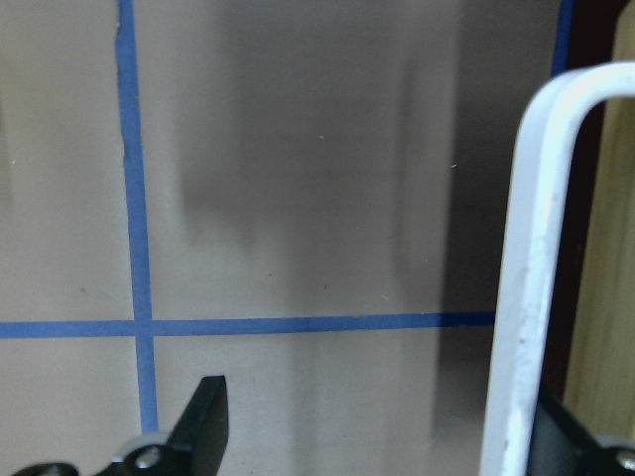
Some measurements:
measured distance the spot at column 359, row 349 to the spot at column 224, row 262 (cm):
10.3
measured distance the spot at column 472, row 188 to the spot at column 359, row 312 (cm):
10.3
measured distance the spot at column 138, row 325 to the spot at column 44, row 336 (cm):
5.3
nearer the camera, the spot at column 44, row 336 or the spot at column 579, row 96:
spot at column 579, row 96
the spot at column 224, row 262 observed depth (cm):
27.1
